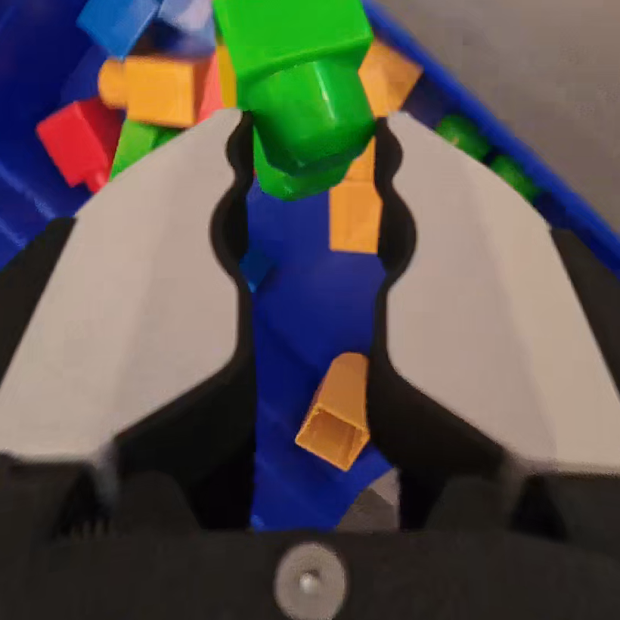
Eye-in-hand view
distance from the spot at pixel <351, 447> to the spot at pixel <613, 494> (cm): 28
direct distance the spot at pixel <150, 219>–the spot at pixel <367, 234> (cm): 22
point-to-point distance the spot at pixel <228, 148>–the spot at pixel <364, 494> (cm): 125
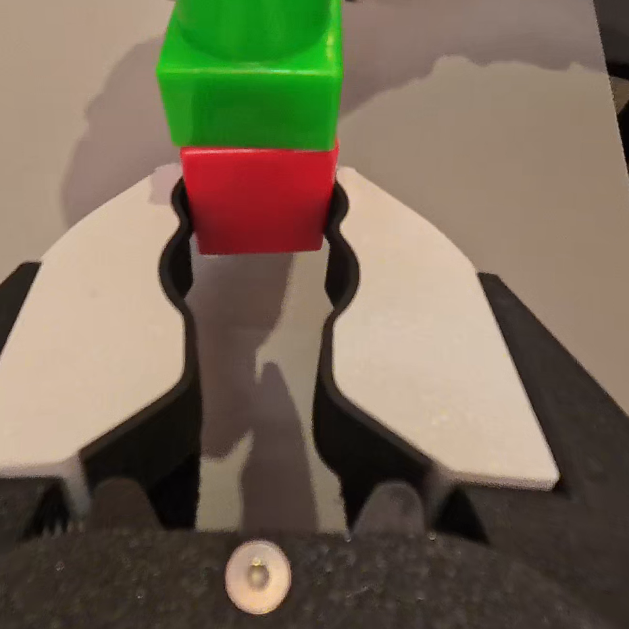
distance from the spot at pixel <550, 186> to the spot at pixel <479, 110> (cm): 6
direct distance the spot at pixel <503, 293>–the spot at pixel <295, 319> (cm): 14
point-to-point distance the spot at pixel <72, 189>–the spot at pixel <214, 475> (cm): 13
